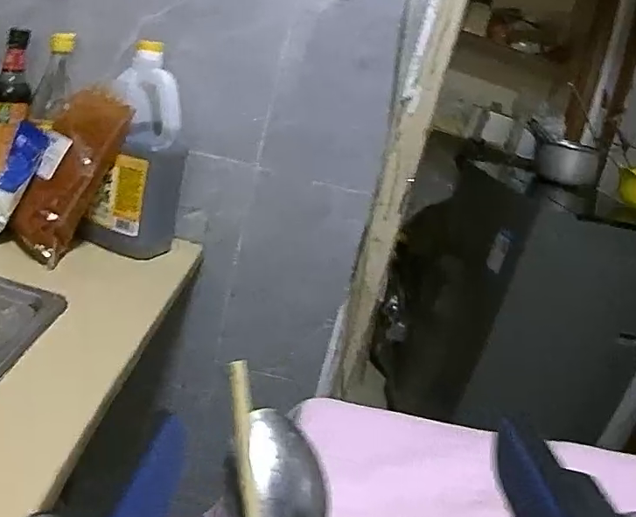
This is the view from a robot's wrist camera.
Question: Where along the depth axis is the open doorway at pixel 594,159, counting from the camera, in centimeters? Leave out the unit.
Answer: 132.6

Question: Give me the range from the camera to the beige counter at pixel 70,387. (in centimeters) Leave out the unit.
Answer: 38.4

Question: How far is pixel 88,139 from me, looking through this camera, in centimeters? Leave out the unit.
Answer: 55.5

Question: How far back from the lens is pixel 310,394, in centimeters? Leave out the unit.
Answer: 80.1

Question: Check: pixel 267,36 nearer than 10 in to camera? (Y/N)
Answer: N.

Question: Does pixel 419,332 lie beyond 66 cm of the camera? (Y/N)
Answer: Y.

